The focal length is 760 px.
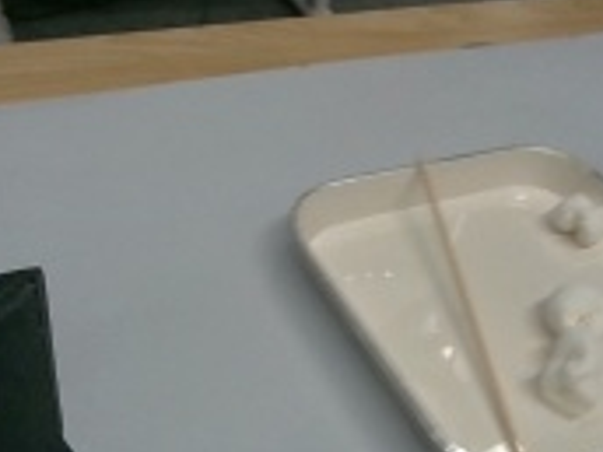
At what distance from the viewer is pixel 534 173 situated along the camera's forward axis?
13.90 inches

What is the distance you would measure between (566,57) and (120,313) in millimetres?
334

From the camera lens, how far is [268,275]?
11.62 inches

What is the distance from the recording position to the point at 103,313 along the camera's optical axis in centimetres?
27.2

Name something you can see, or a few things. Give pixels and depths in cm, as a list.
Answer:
- thin wooden stick (468, 313): 28.5 cm

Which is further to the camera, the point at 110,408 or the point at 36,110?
the point at 36,110

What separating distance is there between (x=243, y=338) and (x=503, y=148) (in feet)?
0.51

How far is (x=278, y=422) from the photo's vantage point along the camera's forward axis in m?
0.24

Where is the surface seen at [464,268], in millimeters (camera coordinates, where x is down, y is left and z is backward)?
(17, -67, -307)

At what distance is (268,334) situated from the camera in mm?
271

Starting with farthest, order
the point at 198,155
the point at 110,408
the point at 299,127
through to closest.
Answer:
the point at 299,127 > the point at 198,155 > the point at 110,408

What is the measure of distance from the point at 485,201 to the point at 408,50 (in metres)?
0.18

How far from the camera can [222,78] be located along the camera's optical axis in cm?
40.9

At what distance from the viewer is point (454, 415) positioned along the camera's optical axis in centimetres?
24.8

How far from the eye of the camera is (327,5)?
75.57 inches

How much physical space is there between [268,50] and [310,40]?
3.3cm

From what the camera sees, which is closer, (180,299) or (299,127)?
(180,299)

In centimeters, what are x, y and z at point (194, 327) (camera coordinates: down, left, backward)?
(3.6, 3.7, -27.1)
